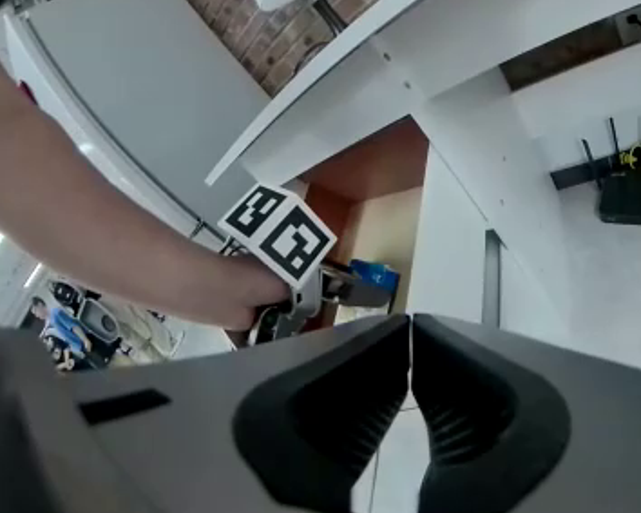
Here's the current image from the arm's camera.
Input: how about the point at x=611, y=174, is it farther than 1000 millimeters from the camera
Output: No
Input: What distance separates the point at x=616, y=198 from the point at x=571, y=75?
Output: About 385 millimeters
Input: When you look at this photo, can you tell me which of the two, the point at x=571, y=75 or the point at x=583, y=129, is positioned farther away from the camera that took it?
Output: The point at x=583, y=129
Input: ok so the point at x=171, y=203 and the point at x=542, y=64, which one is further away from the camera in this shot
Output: The point at x=171, y=203
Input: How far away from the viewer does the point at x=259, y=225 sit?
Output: About 249 millimeters
